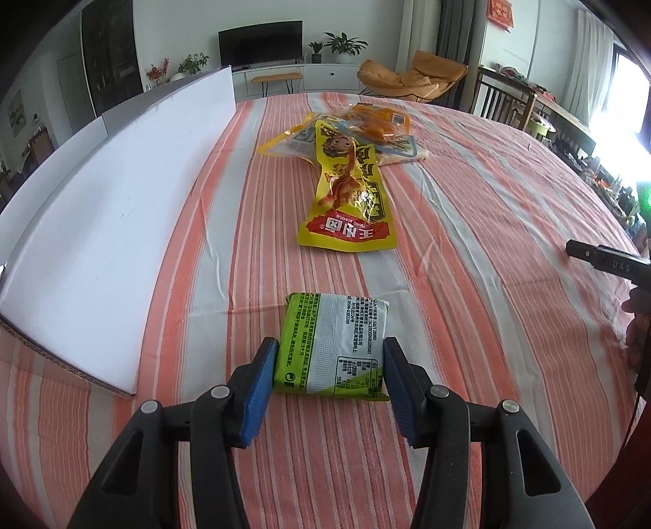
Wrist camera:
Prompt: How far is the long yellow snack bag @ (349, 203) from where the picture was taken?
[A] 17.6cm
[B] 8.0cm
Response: A

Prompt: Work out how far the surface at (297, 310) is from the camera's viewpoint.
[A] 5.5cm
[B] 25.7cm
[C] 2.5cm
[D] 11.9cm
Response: D

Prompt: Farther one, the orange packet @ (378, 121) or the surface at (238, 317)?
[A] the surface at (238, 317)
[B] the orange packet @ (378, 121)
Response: B

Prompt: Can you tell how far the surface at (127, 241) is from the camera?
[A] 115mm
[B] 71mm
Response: A

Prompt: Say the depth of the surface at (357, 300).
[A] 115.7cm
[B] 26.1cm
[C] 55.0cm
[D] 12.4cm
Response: D

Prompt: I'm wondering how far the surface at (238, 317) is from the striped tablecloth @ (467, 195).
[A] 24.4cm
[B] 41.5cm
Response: A

